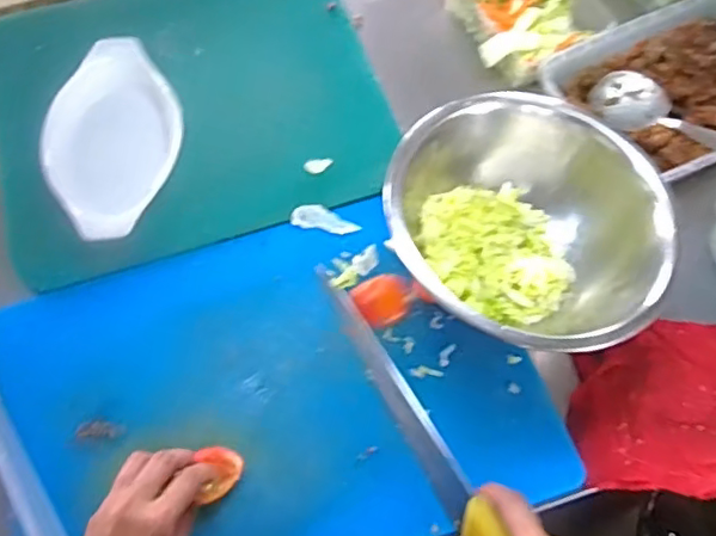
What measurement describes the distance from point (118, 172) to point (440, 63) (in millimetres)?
364

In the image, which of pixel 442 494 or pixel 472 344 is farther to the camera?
pixel 472 344

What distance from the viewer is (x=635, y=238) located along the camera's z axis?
563mm

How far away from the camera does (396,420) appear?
1.839 feet

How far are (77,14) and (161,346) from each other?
0.364 metres

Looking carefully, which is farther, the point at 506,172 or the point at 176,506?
the point at 506,172

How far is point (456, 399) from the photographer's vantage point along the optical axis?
0.574 m

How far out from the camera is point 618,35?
67.9cm

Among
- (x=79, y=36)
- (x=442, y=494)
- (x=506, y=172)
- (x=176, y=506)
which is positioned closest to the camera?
(x=176, y=506)

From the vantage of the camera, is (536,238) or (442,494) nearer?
(442,494)

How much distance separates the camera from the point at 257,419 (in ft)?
1.853

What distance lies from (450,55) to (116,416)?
508mm

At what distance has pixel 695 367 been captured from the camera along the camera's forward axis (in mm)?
601

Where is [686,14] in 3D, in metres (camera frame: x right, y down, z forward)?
(0.320, -0.247, 0.686)

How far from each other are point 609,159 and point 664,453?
24.3 cm

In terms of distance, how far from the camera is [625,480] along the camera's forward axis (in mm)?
564

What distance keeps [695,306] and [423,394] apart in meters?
0.280

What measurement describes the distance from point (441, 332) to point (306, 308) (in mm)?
120

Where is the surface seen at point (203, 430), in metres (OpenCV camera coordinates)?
(-0.129, 0.136, 0.559)

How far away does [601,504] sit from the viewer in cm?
111.9

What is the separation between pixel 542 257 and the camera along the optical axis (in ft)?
1.995

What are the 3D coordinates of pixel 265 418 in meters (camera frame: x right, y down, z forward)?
(-0.078, 0.127, 0.565)

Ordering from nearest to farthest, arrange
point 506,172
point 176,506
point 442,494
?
1. point 176,506
2. point 442,494
3. point 506,172
